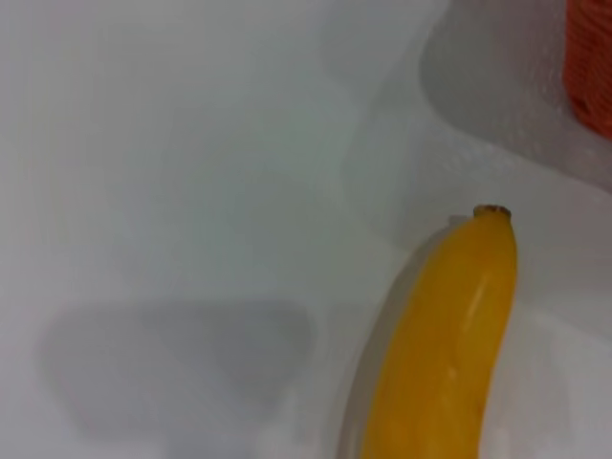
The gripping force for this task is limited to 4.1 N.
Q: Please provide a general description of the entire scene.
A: A yellow, banana-shaped item lies on a pale surface and extends beyond the lower edge of the view. Part of a reddish-orange object with a textured surface appears in the upper right corner. Several soft grey shadows fall across the otherwise plain surface.
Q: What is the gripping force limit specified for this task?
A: The gripping force limit is 4.1 N.
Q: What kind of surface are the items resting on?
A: A plain, whitish-grey surface
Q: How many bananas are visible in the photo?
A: One banana
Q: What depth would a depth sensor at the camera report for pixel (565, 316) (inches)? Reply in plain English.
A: The depth is 9.4 inches.
